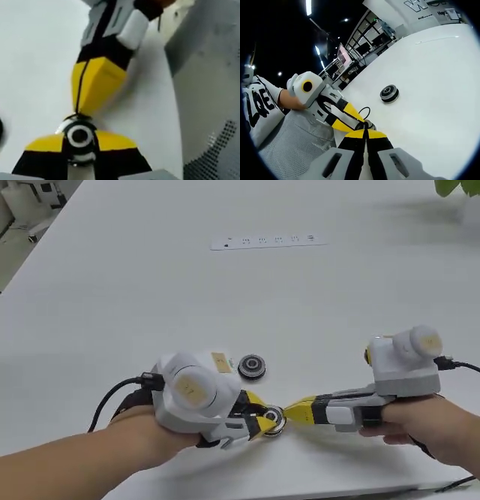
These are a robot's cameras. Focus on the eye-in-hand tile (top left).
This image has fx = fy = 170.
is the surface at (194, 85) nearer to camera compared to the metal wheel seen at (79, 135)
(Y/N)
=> N.
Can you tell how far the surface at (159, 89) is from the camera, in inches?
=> 7.8 inches.
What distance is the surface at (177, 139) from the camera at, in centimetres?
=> 15.7 centimetres.
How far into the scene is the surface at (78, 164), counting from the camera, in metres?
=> 0.121 metres.
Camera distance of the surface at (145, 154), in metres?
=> 0.145 metres.
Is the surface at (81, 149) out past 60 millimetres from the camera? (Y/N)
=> Y.
